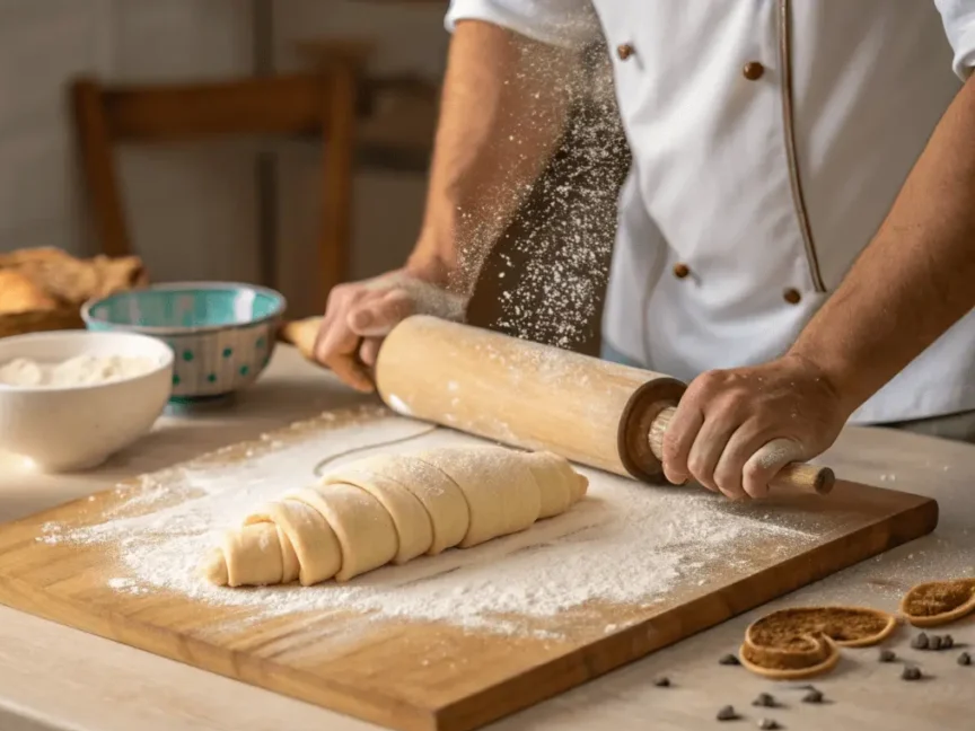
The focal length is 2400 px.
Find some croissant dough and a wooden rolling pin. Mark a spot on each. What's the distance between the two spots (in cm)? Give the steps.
Croissant dough: pixel (393, 513), depth ≈ 147.0 cm
Wooden rolling pin: pixel (535, 398), depth ≈ 166.7 cm
Offset across the image ≈ 12.0 cm
Depth offset = 166.7 − 147.0 = 19.7 cm
Total distance = √(offset across the image² + depth offset²) = √(12.0² + 19.7²) = 23.1 cm
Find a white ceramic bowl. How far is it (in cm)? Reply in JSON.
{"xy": [63, 410], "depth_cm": 164.7}
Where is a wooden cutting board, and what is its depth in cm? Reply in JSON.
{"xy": [418, 651], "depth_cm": 135.9}
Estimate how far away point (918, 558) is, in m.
1.511
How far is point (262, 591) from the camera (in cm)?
144.4
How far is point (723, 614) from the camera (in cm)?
142.5
